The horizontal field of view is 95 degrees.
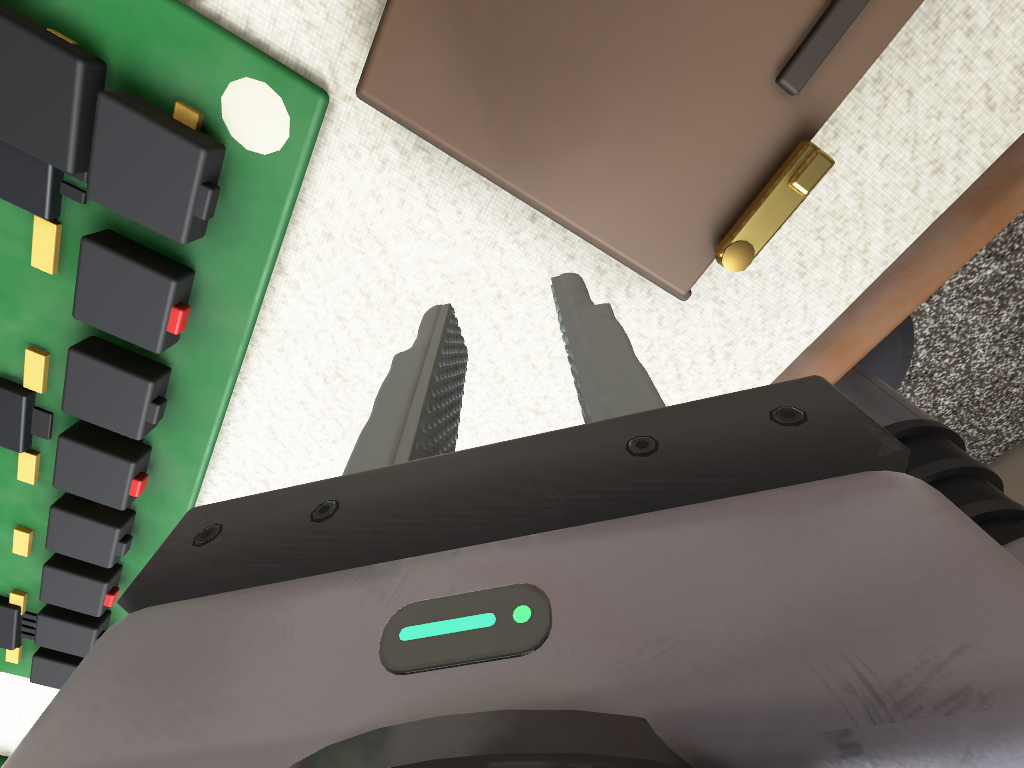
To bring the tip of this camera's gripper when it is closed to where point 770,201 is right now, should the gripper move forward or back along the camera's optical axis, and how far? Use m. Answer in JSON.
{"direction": "forward", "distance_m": 0.037}

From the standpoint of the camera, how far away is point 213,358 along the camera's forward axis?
12.71 inches

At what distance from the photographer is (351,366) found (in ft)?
1.103

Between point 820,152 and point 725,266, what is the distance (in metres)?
0.059

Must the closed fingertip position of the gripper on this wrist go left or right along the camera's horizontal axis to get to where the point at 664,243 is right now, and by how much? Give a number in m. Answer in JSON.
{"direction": "right", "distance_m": 0.081}

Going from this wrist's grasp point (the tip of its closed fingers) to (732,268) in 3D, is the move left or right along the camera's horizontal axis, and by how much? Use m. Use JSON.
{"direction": "right", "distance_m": 0.113}

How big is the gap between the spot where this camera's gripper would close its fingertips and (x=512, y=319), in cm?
13.5

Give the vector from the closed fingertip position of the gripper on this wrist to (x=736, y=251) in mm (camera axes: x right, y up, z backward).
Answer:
(113, 40, -47)

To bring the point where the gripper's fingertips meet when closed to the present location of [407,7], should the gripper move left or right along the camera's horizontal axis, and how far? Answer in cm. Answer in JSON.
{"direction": "left", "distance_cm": 4.1}

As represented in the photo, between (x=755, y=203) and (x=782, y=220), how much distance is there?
0.051 ft

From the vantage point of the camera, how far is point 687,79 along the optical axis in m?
0.206

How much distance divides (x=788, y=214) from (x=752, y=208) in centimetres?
1.7

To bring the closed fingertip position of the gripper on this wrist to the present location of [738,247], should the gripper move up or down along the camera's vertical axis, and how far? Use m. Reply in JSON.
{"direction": "up", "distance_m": 0.041}

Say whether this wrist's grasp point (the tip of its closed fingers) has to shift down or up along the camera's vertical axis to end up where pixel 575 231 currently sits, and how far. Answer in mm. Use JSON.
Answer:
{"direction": "up", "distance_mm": 54}

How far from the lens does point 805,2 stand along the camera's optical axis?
19.3cm

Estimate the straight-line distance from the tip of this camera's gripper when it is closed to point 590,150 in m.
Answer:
0.099

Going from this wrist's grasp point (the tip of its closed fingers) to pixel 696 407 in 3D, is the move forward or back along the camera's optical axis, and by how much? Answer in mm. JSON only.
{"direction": "back", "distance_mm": 111}

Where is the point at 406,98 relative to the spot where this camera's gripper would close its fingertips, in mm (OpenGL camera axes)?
(-45, 101, -24)

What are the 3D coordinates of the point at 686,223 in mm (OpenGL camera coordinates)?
(89, 82, -238)

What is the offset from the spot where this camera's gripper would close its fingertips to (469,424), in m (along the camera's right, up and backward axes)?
(-0.031, -0.058, -0.178)
